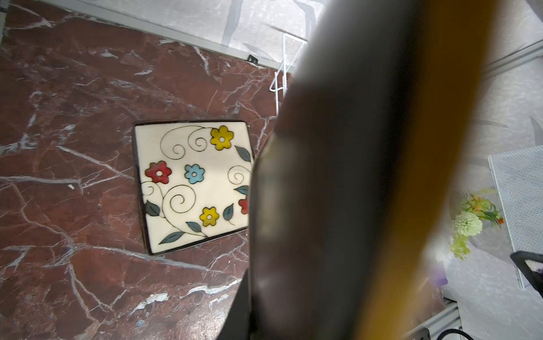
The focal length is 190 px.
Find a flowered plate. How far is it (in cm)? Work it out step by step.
Location: (195, 157)
Edges: (190, 122), (203, 241)
Span in the image = sqrt((203 - 190)**2 + (241 - 122)**2) = 120 px
Actual span ~ 20.7 cm
Depth = focal length * actual span / span in the image = 190 * 20.7 / 120 = 32.8 cm
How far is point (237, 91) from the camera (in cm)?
45.1
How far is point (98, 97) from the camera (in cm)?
33.2
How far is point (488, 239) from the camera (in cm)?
63.3
